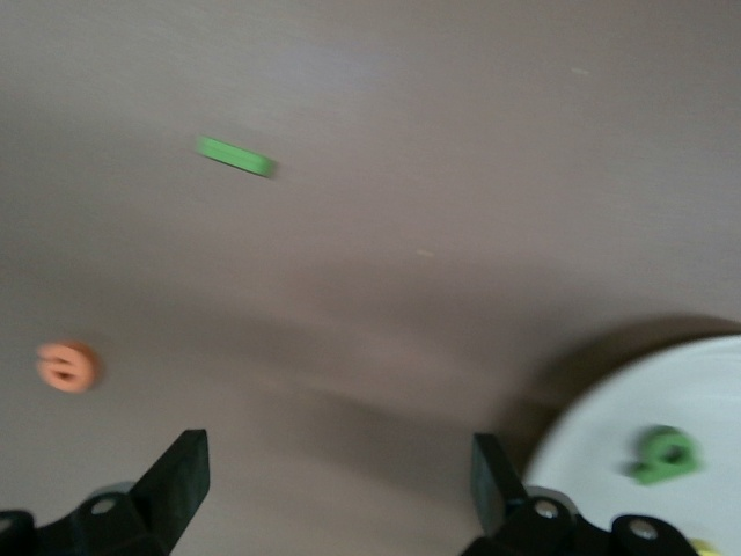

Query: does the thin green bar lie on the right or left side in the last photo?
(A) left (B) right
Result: (A) left
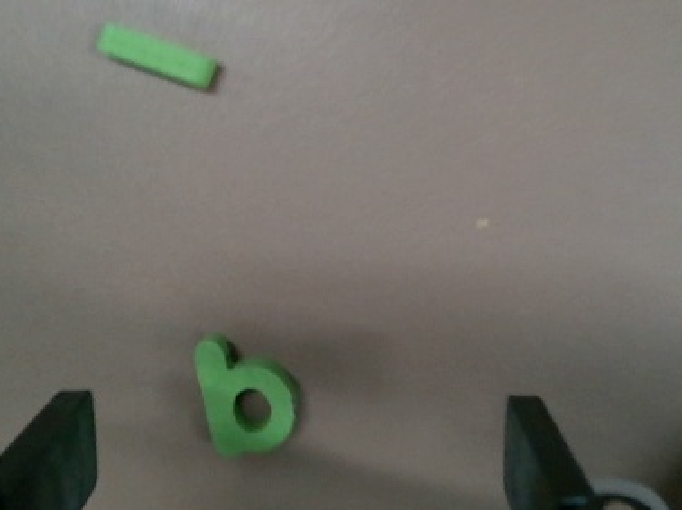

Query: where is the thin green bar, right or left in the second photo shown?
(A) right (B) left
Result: (B) left
